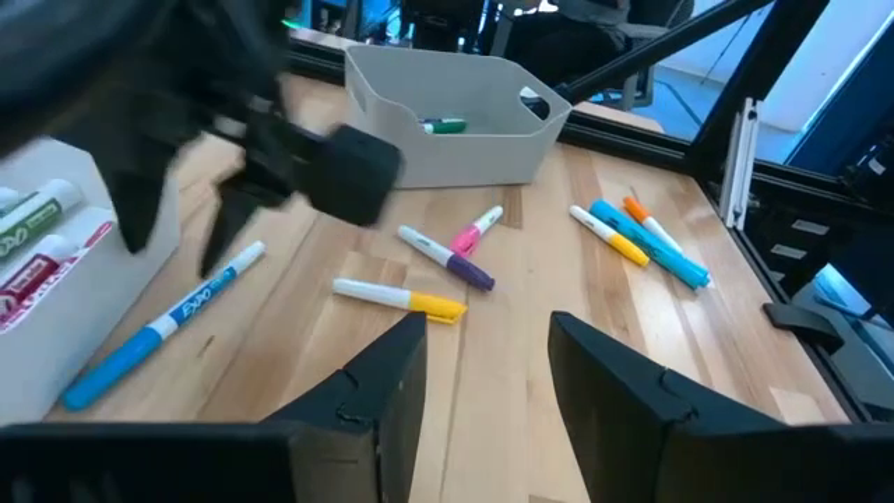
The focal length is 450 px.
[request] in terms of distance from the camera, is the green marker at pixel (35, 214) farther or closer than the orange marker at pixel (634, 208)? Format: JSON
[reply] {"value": "closer"}
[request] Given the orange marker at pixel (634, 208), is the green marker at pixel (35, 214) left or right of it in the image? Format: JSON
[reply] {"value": "left"}
